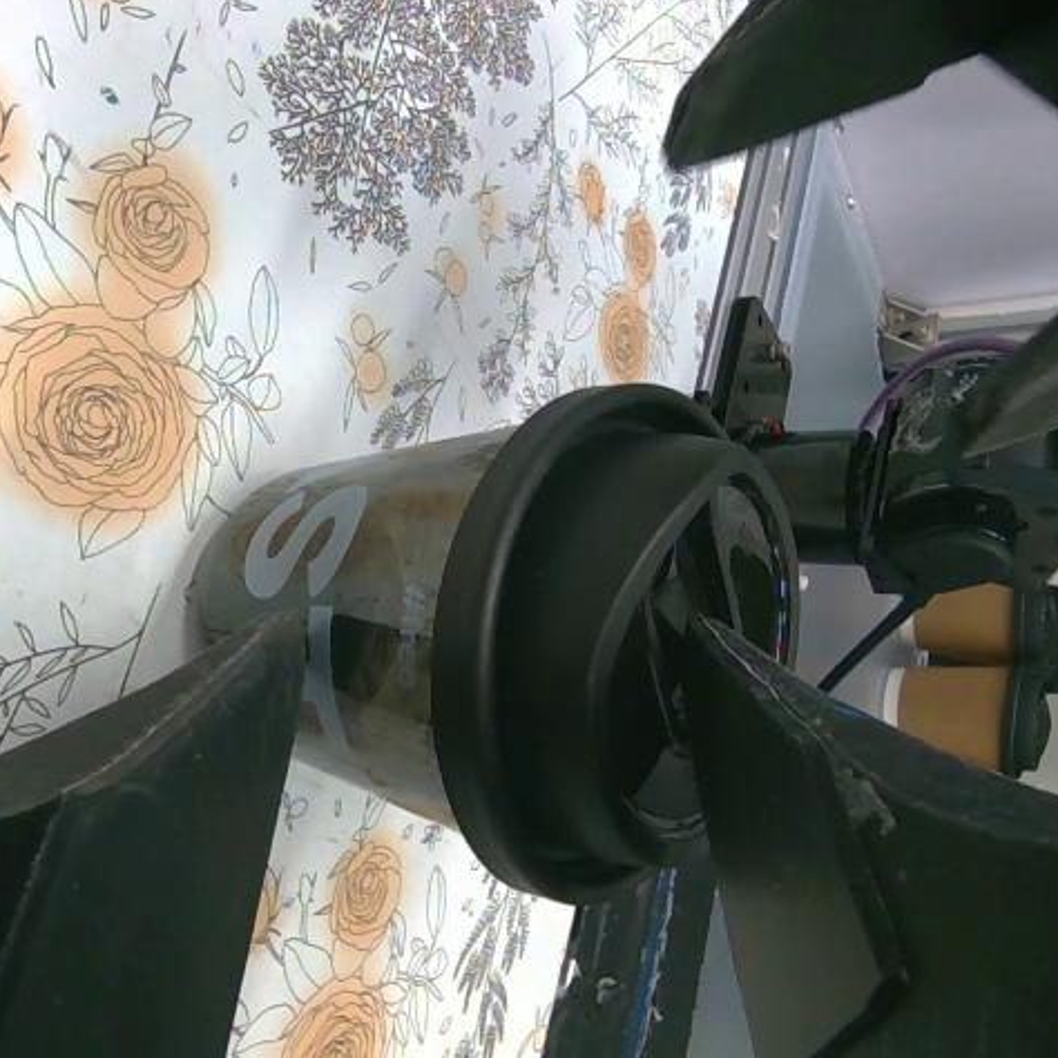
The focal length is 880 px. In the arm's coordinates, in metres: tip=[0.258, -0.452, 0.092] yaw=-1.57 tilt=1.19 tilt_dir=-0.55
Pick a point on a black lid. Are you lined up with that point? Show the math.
Black lid: at (570, 789)
Going straight down, the gripper lands at: (487, 636)
Offset right in the picture: about -0.014 m (measured parallel to the ground, though from here the point appears right of the landing spot)
Offset up in the picture: about -0.019 m
Picture right, in the arm's axes = (cos(yaw), sin(yaw)) = (cos(-1.57), sin(-1.57)) = (0.001, -1.000)
Picture up, in the arm's axes = (-sin(yaw), cos(yaw)) = (1.000, 0.001)
Move = offset right * picture right + offset up * picture up = -0.014 * (0.001, -1.000) + (-0.019) * (1.000, 0.001) = (-0.019, 0.014) m
New position = tip + move = (0.258, -0.452) + (-0.019, 0.014) = (0.239, -0.438) m
Distance to move = sqrt((-0.019)^2 + 0.014^2) = 0.024 m
Lined up (within 0.02 m)? 0.024 >= 0.02, so no
